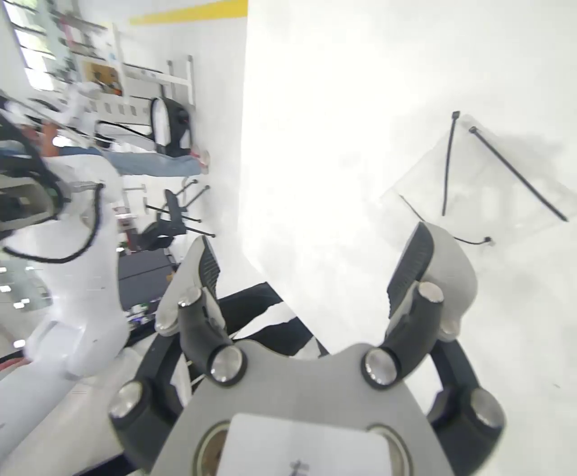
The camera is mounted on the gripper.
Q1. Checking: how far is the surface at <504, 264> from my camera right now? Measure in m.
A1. Roughly 0.17 m.

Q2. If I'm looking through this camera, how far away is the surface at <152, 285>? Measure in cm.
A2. Roughly 384 cm.

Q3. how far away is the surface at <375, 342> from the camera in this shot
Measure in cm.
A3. Roughly 29 cm.

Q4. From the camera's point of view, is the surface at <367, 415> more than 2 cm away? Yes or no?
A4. Yes.

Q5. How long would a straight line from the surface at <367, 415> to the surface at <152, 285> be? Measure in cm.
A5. Roughly 495 cm.

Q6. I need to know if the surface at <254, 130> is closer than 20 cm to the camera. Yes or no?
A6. No.

